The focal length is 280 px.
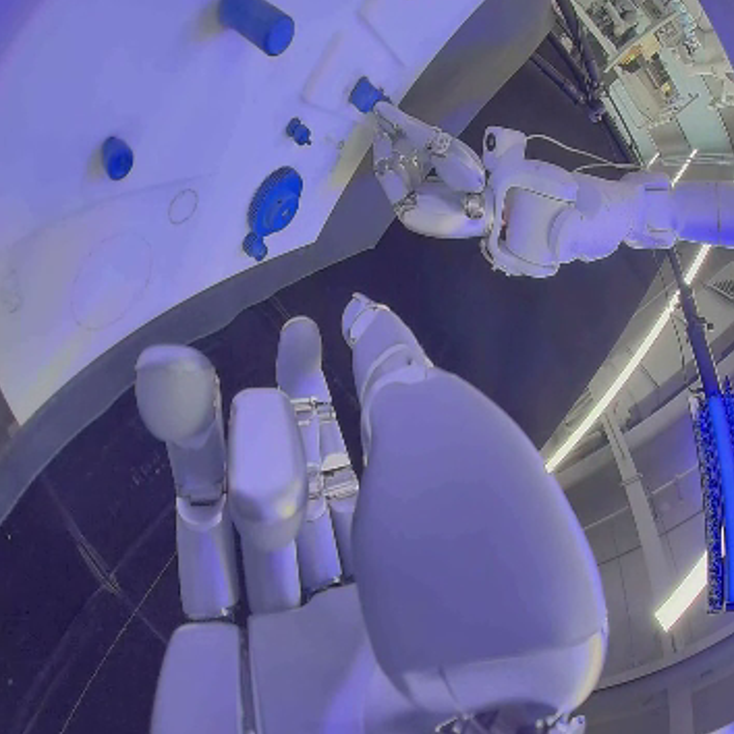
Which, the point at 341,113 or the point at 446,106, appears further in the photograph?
the point at 446,106

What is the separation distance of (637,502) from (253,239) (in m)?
2.75

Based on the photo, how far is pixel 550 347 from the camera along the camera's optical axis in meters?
1.12

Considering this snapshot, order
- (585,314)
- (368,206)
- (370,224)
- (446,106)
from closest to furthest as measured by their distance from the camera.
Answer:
(446,106) < (368,206) < (370,224) < (585,314)

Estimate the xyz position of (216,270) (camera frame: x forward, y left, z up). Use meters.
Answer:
(0.256, 0.150, 0.080)

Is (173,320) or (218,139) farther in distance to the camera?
(173,320)

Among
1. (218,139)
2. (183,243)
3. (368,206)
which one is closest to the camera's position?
(218,139)

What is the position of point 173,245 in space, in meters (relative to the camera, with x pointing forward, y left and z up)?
(0.180, 0.146, 0.077)

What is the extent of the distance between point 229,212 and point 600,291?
4.978ft

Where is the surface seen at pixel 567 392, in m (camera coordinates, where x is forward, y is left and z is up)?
(1.143, -0.972, -0.076)

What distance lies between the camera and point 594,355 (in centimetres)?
110.8

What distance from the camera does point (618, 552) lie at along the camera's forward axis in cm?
163.5

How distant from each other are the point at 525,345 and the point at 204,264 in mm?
1241

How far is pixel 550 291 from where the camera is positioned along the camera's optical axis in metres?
1.09

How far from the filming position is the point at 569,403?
1.13m

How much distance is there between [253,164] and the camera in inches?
7.86

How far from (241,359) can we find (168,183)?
2.238 ft

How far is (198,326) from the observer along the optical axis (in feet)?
0.97

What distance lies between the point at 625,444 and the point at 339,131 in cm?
283.1

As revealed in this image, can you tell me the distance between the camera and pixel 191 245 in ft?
0.65

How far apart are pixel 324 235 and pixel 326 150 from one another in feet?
0.60

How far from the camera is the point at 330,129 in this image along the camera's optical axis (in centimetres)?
24.6

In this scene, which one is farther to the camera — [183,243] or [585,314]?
[585,314]
